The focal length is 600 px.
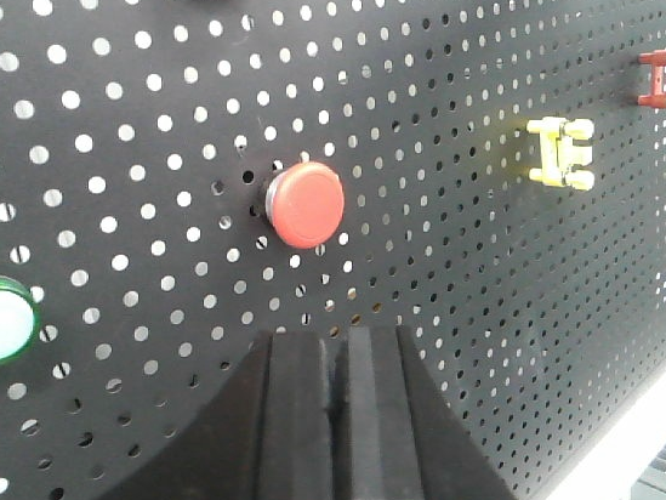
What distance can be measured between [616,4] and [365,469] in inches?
18.51

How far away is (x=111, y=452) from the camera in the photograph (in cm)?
25.4

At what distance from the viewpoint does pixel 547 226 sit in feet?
1.449

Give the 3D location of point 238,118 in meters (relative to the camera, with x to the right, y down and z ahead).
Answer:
(-0.042, -0.058, 0.263)

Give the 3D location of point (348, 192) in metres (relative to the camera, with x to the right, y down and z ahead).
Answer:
(0.008, -0.030, 0.312)

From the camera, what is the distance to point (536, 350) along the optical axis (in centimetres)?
46.2

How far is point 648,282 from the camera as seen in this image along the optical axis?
22.38 inches

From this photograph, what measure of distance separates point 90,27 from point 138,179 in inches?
2.31

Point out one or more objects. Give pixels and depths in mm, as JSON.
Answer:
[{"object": "smaller collared red button", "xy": [306, 204], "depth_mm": 254}]

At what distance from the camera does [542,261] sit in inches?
17.53

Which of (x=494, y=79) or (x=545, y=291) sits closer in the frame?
(x=494, y=79)

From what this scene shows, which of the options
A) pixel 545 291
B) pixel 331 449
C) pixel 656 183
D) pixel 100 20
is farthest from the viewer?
pixel 656 183

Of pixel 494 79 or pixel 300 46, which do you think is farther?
pixel 494 79

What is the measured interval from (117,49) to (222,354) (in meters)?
0.139

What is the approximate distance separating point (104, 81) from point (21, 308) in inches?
3.45

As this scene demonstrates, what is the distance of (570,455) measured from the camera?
1.725 ft

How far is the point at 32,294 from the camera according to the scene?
0.224m

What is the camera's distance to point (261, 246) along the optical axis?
0.936 ft
